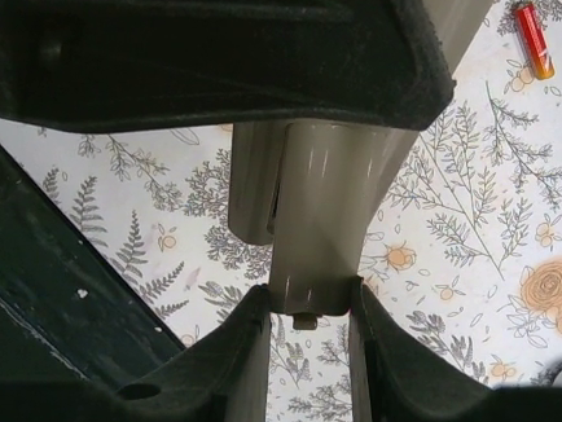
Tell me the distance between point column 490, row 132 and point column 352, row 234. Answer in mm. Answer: The distance is about 199 mm.
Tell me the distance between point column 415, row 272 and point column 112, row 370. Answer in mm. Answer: The distance is about 214 mm.
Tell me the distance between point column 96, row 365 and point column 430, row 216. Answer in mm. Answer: The distance is about 241 mm.
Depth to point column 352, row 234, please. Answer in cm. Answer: Maybe 14 cm.
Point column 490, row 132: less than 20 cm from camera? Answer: No.
